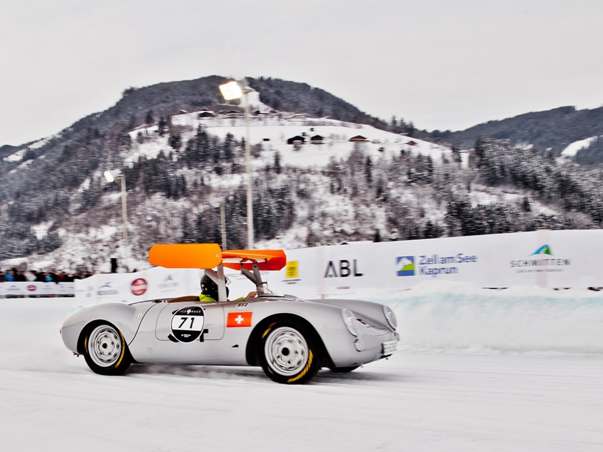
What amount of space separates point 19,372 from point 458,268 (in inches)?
307

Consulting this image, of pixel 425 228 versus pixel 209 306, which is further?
pixel 425 228

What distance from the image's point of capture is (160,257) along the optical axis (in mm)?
7024

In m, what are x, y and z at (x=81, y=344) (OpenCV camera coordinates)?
(-2.69, 1.45, 7.50)

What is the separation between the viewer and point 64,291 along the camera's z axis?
32695 millimetres

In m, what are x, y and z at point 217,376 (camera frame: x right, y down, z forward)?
(-0.97, 1.73, 7.14)

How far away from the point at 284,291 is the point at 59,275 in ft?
76.6

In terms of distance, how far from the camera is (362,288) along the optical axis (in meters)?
13.1

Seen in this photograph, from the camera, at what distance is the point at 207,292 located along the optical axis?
294 inches

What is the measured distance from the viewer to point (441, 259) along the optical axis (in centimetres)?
1207

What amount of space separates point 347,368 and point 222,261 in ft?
6.34

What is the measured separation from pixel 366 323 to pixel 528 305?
4758 mm

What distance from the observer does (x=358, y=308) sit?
712 centimetres

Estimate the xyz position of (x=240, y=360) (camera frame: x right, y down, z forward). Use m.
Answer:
(-0.66, 1.44, 6.68)

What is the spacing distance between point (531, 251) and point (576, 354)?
2.21 metres

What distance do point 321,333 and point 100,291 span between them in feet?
54.9

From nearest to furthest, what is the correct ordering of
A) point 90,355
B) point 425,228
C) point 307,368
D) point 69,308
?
point 307,368 < point 90,355 < point 69,308 < point 425,228

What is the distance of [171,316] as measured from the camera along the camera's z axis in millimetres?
7119

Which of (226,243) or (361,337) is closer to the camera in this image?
(361,337)

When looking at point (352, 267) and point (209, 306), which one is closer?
point (209, 306)

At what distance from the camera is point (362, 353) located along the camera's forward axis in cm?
634

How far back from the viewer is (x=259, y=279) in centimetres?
774

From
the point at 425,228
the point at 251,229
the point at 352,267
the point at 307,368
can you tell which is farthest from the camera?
the point at 425,228
